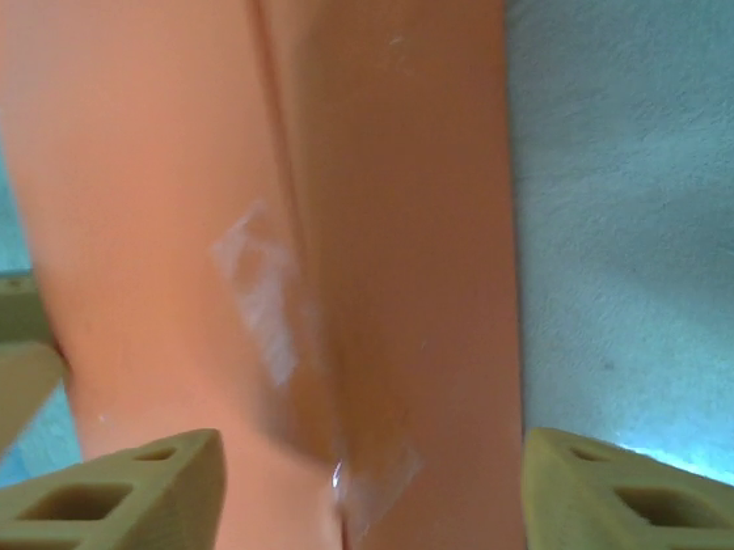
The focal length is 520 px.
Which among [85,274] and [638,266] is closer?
[638,266]

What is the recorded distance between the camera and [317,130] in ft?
0.322

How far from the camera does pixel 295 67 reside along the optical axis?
0.311ft

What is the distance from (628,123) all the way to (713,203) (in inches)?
0.93

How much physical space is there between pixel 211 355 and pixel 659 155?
0.371 ft

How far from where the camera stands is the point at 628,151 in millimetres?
110

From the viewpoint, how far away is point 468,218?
122 mm

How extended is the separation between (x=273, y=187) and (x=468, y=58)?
0.175 ft

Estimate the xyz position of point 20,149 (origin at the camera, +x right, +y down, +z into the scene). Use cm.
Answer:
(-12.0, -4.3, 17.8)

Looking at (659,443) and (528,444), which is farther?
(659,443)

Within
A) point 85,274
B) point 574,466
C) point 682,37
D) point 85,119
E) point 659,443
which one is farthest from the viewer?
point 85,274

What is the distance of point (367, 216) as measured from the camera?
0.106m

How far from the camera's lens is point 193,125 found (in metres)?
0.113

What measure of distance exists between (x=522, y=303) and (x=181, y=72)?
0.100m

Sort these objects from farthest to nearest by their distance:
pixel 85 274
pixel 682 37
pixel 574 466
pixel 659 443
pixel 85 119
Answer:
pixel 85 274
pixel 85 119
pixel 659 443
pixel 682 37
pixel 574 466

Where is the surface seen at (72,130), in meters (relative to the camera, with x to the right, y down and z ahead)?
(-0.087, -0.043, 0.152)

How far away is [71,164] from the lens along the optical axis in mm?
158

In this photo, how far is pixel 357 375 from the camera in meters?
0.109

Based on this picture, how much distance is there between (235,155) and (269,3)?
0.030 m

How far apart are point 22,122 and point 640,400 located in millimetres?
204

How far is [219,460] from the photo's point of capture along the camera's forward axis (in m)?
0.094

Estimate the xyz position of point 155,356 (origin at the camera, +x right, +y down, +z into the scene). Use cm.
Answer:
(-6.2, 2.4, 15.1)

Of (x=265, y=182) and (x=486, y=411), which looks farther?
(x=486, y=411)
